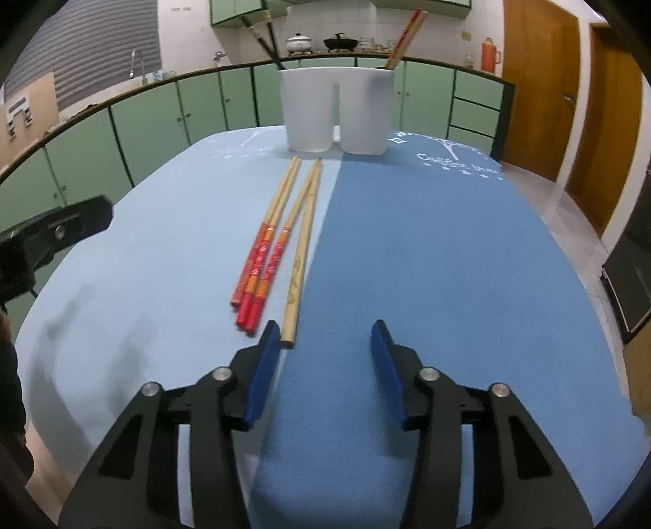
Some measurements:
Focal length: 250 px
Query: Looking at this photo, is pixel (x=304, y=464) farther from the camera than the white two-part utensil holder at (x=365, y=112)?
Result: no
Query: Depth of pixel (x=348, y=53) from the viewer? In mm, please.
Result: 1355
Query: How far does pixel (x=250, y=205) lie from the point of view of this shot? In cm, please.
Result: 22.3
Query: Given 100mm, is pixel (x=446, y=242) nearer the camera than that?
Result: no
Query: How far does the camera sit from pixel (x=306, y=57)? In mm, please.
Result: 1466
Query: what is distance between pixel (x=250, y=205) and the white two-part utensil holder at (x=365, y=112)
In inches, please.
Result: 7.4
